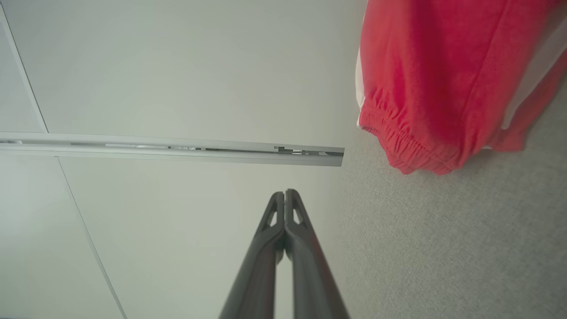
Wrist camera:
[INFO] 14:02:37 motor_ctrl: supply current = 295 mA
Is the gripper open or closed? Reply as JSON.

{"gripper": "closed"}

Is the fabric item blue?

No, it's red with white.

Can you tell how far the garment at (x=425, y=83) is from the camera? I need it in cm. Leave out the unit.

15.0

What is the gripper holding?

The gripper isn't holding anything.

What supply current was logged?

295 mA

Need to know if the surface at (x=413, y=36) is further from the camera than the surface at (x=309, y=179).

no

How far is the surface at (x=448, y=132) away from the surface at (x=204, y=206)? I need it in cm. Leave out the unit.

83.1

